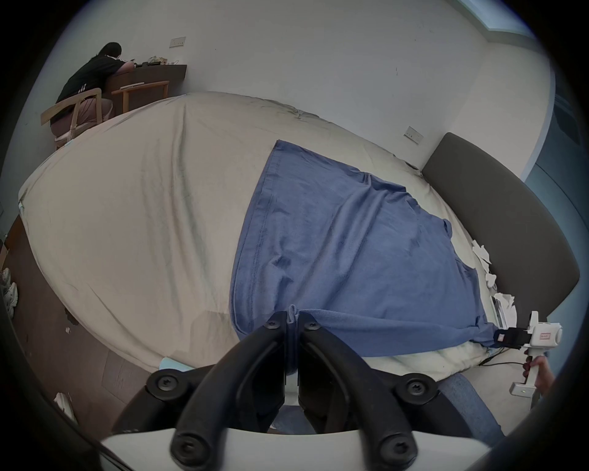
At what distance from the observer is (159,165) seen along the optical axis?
0.247 m

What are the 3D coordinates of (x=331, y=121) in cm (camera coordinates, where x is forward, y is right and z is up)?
(114.7, 28.4, 89.2)

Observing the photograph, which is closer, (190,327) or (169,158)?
(190,327)

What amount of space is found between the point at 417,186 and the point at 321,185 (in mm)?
769

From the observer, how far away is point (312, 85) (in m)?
0.961

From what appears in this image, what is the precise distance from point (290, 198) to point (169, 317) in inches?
9.46

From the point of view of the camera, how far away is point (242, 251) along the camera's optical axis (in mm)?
201

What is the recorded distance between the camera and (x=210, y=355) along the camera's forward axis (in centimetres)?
12.4

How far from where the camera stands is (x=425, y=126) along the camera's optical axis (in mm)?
988

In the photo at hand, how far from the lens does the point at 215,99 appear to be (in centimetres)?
74.0

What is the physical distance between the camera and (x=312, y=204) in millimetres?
290

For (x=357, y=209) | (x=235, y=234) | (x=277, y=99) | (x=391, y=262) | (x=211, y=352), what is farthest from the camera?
(x=277, y=99)

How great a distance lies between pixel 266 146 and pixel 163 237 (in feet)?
1.139

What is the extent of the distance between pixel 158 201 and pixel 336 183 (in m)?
0.337

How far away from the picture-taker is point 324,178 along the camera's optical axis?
36.2cm

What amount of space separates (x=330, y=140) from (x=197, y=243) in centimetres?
70.5

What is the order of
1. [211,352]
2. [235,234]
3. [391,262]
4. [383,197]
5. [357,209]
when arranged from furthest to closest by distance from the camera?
[383,197], [357,209], [391,262], [235,234], [211,352]

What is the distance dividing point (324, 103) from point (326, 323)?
4.659ft

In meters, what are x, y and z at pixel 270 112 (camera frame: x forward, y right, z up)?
(0.757, -0.125, 0.643)

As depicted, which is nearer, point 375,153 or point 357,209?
point 357,209

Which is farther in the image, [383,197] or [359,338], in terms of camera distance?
[383,197]

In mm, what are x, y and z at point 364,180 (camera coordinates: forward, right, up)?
(428, 187, 149)

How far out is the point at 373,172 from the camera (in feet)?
1.900
